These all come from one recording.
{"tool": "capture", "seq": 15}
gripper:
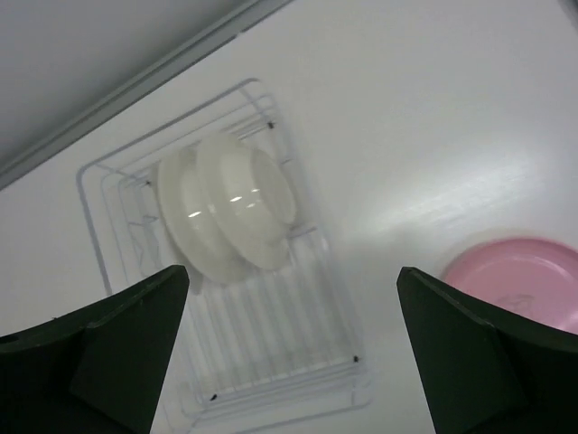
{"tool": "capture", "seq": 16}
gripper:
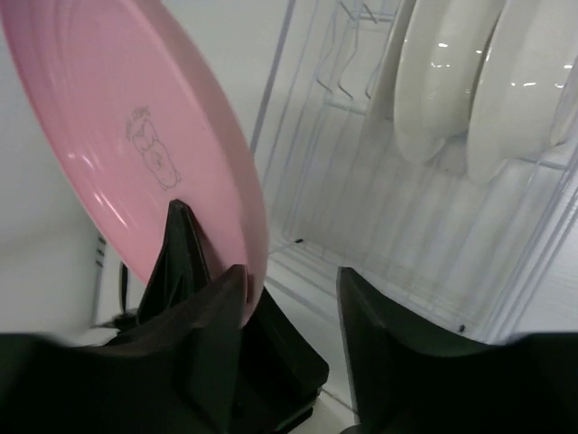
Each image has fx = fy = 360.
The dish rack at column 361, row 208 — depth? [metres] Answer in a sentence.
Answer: The camera is 0.453 m from the dish rack at column 361, row 208.
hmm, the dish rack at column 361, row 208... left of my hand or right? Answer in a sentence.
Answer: The answer is right.
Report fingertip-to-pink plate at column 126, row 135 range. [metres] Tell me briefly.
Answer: About 0.123 m.
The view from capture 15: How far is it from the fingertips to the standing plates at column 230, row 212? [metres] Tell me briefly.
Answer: Roughly 0.228 m.
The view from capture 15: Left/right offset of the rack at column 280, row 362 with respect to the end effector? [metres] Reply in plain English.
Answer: Roughly 0.019 m to the left for the rack at column 280, row 362.
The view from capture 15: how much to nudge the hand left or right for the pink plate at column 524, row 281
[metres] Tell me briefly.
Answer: 0.286 m to the right or so.
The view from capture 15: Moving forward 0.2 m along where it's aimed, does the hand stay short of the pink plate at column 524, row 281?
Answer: no
